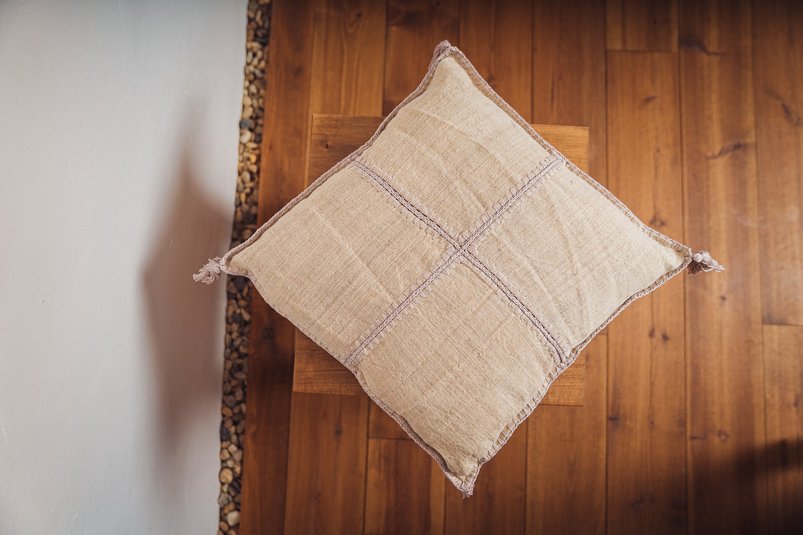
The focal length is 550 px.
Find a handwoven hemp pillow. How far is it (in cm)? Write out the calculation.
Position in the image: (456, 266)
Edge pixels: (211, 262), (717, 266)
Apparent span = sqrt((717 - 211)^2 + (266 - 262)^2) = 506 px
Real span: about 70.0 cm
Depth = focal length * real span / apparent span = 550 * 70.0 / 506 = 76.1 cm
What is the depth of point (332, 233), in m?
0.757
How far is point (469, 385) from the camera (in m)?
0.728
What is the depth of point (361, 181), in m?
0.780
